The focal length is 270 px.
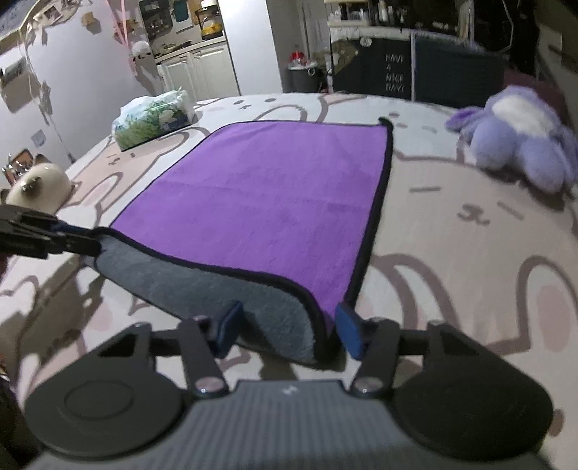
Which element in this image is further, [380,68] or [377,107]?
[380,68]

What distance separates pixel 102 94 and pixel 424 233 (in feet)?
4.090

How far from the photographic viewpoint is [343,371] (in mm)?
150

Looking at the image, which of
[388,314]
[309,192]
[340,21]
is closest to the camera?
[388,314]

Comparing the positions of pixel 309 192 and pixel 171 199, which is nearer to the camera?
pixel 309 192

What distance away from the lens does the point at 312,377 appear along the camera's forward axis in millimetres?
150

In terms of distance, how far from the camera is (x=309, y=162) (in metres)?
0.306

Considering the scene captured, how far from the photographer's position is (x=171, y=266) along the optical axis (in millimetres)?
196

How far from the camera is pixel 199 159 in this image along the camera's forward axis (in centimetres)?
36.0

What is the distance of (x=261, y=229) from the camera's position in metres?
0.241

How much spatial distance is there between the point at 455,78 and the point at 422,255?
1.004 m

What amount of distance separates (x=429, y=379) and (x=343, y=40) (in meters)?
2.167

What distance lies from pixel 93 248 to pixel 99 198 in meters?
0.194

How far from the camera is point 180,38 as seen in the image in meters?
2.228

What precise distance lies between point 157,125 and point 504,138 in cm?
59.8

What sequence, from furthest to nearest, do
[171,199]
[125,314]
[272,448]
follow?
[171,199]
[125,314]
[272,448]

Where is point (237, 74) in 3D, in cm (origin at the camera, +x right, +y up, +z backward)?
(-45.7, 149.3, -198.5)

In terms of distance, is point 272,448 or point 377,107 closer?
point 272,448

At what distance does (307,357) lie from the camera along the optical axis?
14.5 cm

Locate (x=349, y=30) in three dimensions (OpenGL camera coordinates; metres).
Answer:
(0.436, 1.556, -1.449)

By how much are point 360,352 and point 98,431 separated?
0.084 meters

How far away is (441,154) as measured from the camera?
0.294 metres

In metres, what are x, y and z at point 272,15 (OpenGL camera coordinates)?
(-0.132, 1.767, -1.506)
